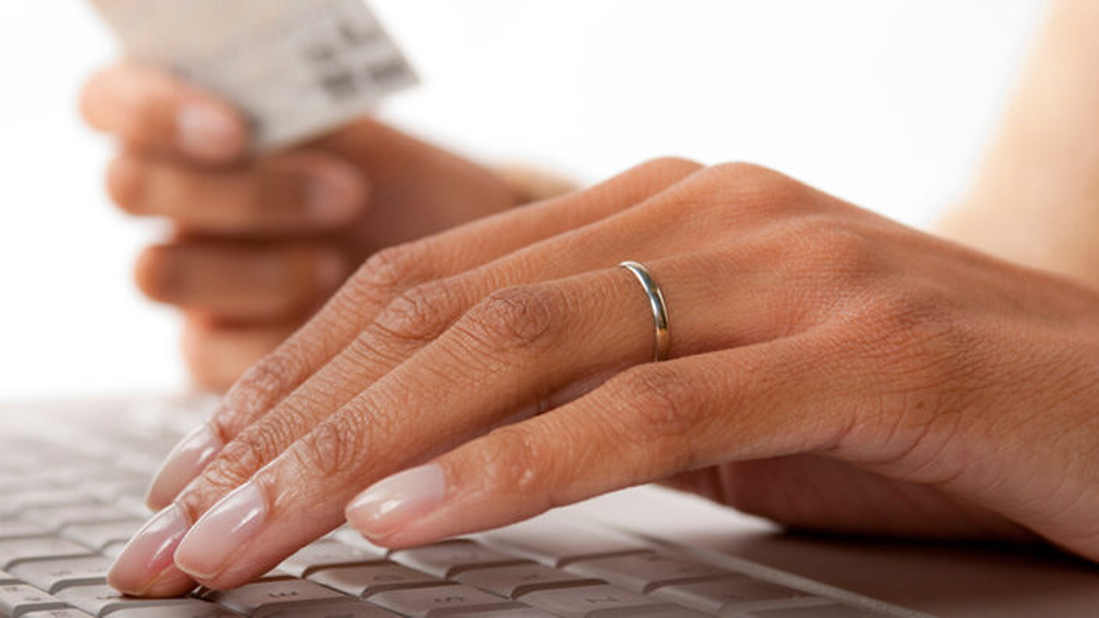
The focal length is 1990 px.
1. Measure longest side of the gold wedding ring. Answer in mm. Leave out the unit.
18
